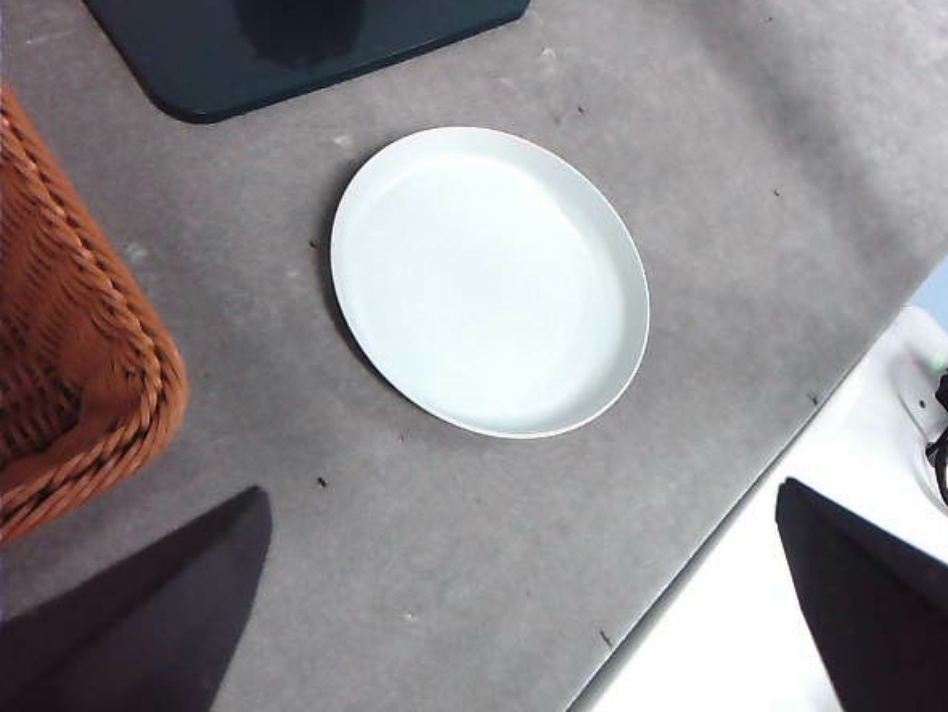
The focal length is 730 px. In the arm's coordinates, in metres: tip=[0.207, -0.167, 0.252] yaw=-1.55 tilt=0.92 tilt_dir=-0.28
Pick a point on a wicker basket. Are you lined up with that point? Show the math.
Wicker basket: pixel (90, 365)
Spot straight below the gripper: (336, 644)
Error right in the image ≈ -0.111 m
Error up in the image ≈ 0.092 m
Image right, in the arm's axes = (cos(yaw), sin(yaw)) = (cos(-1.55), sin(-1.55)) = (0.021, -1.000)
Image up, in the arm's axes = (-sin(yaw), cos(yaw)) = (1.000, 0.021)
Move = error right × image right + error up × image up = -0.111 × (0.021, -1.000) + 0.092 × (1.000, 0.021) = (0.090, 0.113) m
Target = tip + move = (0.207, -0.167) + (0.090, 0.113) = (0.297, -0.054) m
Length of the move = √(0.090² + 0.113²) = 0.144 m
Lined up (within 0.02 m)? 0.144 ≥ 0.02, so no
